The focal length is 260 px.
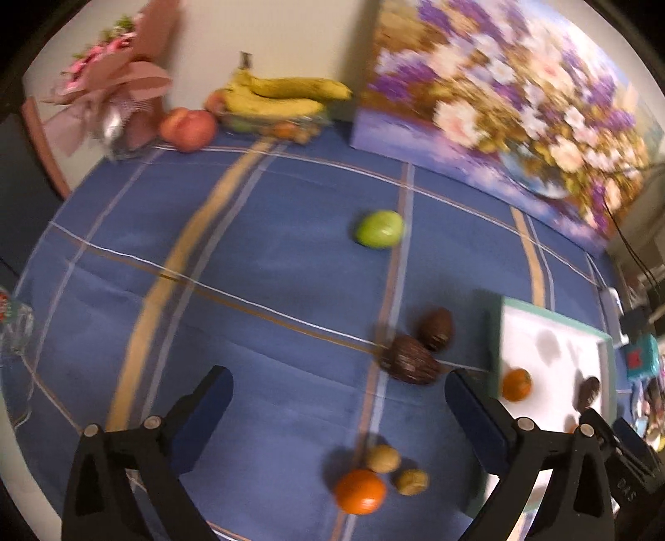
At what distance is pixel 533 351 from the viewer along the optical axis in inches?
9.11

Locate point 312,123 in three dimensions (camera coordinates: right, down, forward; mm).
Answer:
(-37, -259, 328)

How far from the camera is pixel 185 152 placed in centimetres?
31.8

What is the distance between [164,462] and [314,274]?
0.699 ft

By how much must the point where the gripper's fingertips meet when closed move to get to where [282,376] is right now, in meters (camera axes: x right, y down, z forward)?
(-0.045, 0.035, 0.070)

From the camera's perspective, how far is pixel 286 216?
27.4 cm

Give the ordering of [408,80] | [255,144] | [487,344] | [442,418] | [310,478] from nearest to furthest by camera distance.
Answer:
[310,478], [442,418], [487,344], [408,80], [255,144]

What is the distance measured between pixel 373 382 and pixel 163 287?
0.226 meters

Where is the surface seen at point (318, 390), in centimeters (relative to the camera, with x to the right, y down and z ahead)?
(-1.5, 8.1, 19.9)

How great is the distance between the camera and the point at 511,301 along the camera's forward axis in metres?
0.226

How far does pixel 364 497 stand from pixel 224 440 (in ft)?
0.387

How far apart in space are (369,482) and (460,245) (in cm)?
27.2

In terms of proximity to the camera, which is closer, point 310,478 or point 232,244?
point 310,478

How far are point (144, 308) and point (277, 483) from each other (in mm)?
208

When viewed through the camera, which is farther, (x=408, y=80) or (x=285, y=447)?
(x=408, y=80)

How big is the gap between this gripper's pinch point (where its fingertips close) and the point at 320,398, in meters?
0.085

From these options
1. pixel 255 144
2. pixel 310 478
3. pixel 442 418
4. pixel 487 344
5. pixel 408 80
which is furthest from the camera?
pixel 255 144

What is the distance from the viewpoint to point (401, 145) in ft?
1.098

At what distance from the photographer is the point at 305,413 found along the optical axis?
0.621 ft

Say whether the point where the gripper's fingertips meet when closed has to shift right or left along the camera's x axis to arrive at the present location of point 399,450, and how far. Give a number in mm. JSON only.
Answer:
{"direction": "right", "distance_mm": 53}

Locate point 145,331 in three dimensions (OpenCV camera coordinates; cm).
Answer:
(-18.8, 3.8, 19.7)

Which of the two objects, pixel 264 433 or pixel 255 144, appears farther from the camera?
pixel 255 144

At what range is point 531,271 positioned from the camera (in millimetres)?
281

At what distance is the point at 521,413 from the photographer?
0.198 m

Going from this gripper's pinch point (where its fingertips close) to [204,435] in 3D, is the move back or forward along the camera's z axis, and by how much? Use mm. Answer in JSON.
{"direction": "back", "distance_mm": 59}

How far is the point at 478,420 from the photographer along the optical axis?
0.238 ft

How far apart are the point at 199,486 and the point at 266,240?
24.8 centimetres
